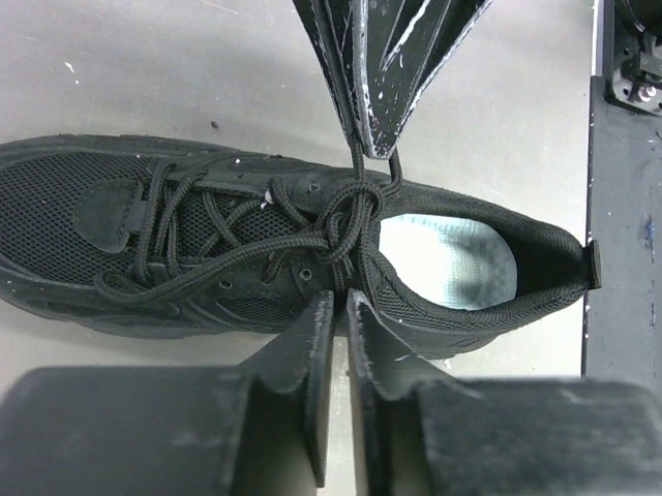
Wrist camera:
If you cut out the shoe at (x=137, y=237) and the pale insole at (x=453, y=260) and pasted them in a row keeping their left-to-right order, which would be leftmost, the shoe at (x=137, y=237) or the pale insole at (x=453, y=260)?
=> the shoe
If the gripper swept sideways toward the pale insole at (x=453, y=260), which of its sides, right or left, would the gripper reach first, as seen from the camera?
=> left
